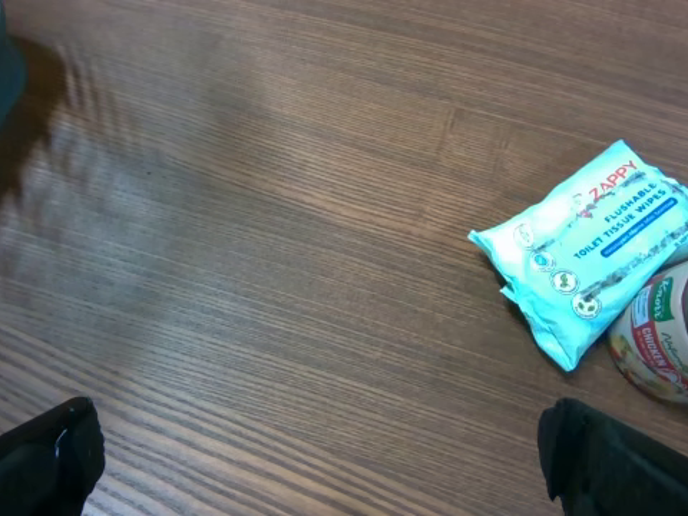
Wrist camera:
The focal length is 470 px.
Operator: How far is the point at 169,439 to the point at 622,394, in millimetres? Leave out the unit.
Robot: 242
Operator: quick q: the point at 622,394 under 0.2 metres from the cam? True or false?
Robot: false
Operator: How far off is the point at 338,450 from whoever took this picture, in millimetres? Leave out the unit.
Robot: 239
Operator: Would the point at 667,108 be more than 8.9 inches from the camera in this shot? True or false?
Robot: true
